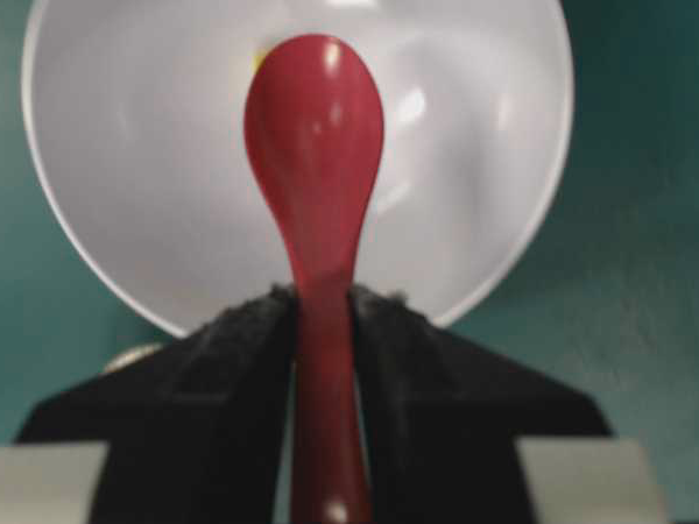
What's the depth of the glossy red-pink soup spoon near [318, 214] in this frame? [millimeters] A rough figure will do.
Answer:
Close to 172 mm.
Which is at a greater distance from the camera, the surface at [80, 221] or the surface at [571, 412]?
Answer:
The more distant is the surface at [80, 221].
Can you tell if the surface at [142, 34] is more than 320 mm away from the camera?
Answer:
Nope.
